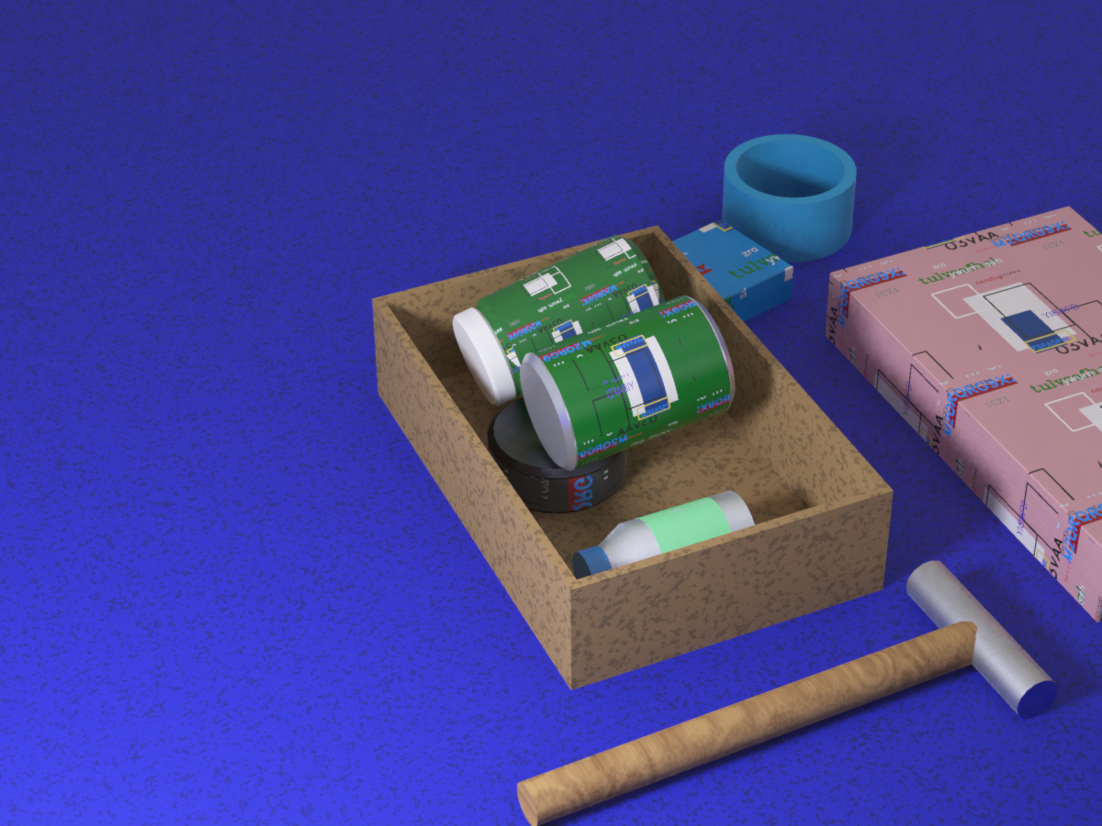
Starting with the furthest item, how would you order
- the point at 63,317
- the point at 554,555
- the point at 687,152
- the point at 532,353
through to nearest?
the point at 687,152, the point at 63,317, the point at 532,353, the point at 554,555

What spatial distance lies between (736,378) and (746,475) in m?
0.06

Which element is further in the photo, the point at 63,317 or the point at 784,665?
the point at 63,317

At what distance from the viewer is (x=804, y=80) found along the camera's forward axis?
185.0 cm

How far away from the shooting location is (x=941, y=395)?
1454mm

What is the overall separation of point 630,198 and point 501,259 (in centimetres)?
12.0

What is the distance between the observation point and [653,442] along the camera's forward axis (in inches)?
58.53

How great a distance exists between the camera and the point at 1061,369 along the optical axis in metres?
1.46

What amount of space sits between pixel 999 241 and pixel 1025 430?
204mm

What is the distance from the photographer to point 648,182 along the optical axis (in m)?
1.73

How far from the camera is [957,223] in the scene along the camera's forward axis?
168.7 centimetres

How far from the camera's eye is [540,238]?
1.68 m

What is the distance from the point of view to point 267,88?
184.5cm

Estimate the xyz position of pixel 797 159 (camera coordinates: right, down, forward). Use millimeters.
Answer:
(177, -182, 1695)

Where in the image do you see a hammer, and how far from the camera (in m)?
(808, 701), 1.277 m

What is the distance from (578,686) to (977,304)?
1.297 ft

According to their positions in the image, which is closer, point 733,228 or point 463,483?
point 463,483

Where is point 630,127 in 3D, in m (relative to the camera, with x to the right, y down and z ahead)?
(0.060, -0.217, 1.796)
